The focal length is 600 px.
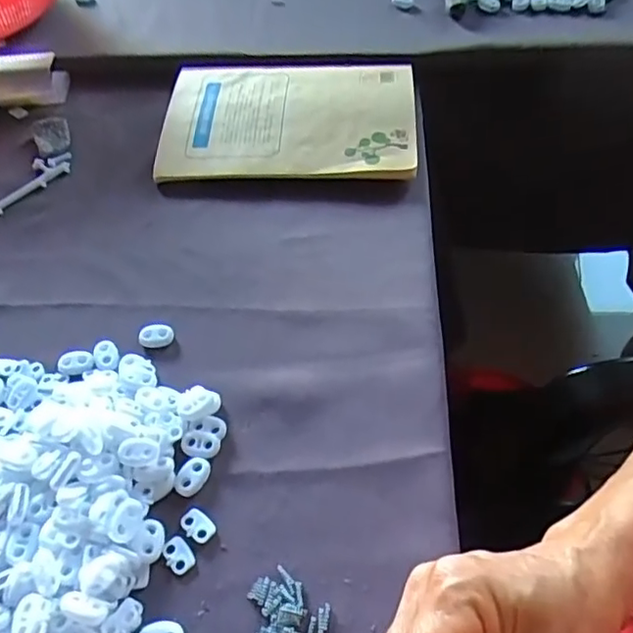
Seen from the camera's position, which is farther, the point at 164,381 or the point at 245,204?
the point at 245,204

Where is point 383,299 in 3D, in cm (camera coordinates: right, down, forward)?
(4.5, -1.2, 40.2)

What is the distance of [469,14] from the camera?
0.564m

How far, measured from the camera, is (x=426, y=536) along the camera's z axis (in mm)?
312

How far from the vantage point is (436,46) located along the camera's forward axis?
61.4 cm

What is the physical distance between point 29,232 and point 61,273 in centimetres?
6.0

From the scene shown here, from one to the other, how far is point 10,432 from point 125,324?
95mm

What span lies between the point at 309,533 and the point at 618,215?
48.8 cm

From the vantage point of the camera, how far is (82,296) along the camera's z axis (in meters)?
0.423

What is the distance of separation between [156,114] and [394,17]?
26.0cm

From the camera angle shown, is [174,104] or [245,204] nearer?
[245,204]

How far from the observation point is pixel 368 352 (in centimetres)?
38.3

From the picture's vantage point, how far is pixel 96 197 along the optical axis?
1.594 ft

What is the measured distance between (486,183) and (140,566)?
44.6cm

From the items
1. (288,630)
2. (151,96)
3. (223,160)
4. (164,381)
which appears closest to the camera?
(288,630)

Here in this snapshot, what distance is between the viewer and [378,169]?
458 millimetres

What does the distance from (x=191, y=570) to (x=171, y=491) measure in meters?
0.044

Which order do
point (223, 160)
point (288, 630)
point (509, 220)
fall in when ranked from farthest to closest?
point (509, 220)
point (223, 160)
point (288, 630)

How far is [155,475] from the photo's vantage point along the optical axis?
12.91 inches

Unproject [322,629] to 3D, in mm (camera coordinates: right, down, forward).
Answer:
(3, 151, 289)

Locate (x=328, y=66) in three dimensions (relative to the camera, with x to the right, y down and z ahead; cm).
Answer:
(1.1, -22.5, 53.7)

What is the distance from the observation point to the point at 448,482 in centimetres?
32.9

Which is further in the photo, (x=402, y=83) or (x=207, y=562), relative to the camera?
(x=402, y=83)
